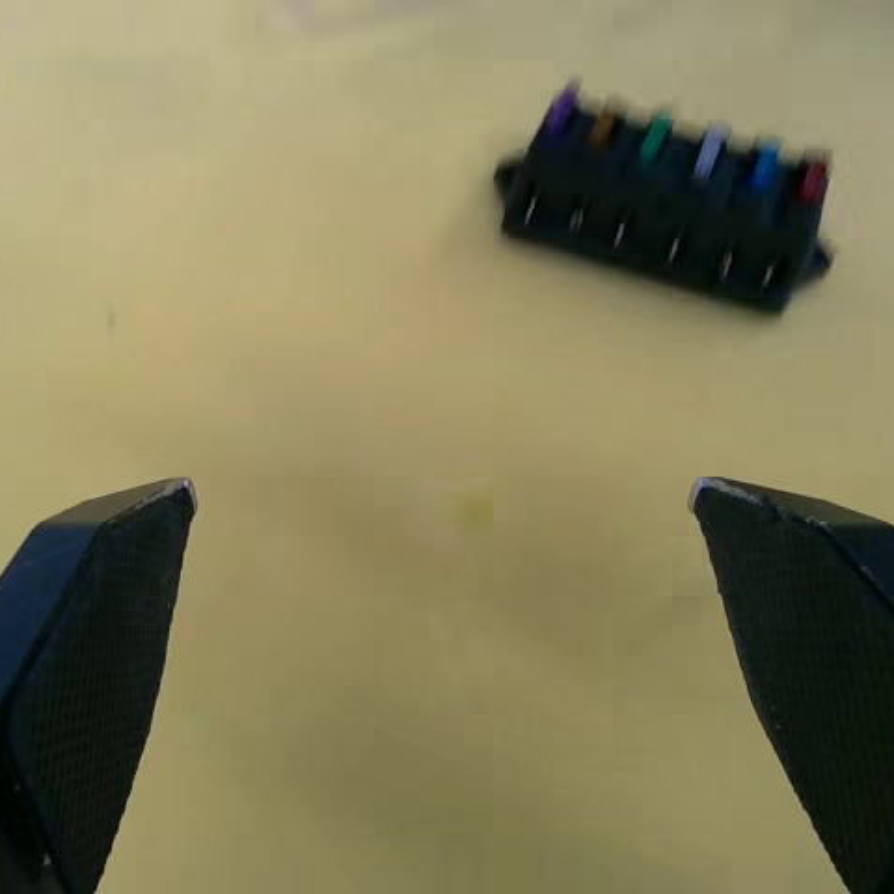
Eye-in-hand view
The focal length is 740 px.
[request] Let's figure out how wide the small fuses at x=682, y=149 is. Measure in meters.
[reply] 0.044 meters
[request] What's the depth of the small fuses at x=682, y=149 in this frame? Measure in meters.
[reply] 0.225 meters
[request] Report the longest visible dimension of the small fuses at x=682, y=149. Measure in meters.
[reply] 0.096 meters
